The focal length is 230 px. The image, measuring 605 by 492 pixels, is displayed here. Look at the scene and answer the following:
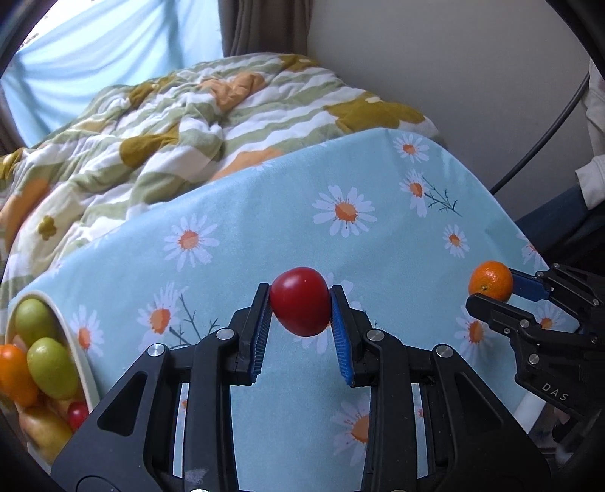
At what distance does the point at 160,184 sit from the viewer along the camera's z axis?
0.360 metres

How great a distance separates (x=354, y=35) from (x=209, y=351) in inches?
43.28

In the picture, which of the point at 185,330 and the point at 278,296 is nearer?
the point at 278,296

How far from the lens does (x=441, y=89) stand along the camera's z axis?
0.548m

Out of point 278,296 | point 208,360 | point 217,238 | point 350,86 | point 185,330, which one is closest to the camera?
point 208,360

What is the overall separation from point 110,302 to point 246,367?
179mm

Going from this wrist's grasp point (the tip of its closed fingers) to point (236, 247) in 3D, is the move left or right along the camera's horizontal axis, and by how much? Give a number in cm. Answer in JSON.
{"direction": "left", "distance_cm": 5.5}

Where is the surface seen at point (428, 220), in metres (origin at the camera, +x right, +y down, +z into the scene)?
(0.137, -0.012, 0.224)

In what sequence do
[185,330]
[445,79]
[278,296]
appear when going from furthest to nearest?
[445,79]
[185,330]
[278,296]

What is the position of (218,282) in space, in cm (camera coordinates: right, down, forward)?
(-6.6, 4.1, 17.6)

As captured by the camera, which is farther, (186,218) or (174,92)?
(174,92)

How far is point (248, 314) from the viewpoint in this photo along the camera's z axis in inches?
3.60

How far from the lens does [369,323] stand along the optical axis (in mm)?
88

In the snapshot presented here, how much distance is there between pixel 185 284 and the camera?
17.2 cm

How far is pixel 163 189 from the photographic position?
14.24 inches

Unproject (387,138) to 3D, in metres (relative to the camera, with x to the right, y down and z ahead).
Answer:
(0.120, -0.128, 0.289)

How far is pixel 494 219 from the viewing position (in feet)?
0.668

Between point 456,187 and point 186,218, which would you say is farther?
point 456,187

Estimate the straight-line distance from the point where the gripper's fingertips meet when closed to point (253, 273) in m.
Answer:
0.065

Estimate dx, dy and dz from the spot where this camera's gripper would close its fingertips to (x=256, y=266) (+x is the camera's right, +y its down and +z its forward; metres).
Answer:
(-0.036, -0.006, 0.055)

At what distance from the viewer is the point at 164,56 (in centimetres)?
82.1

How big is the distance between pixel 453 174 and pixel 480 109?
1.594 feet

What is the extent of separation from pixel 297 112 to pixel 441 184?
473mm

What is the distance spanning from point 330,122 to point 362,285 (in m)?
0.425

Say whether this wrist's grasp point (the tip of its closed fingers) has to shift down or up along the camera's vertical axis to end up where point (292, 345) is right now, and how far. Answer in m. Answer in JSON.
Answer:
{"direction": "down", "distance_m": 0.049}

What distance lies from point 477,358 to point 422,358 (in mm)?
168

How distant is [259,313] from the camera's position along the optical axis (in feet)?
0.302
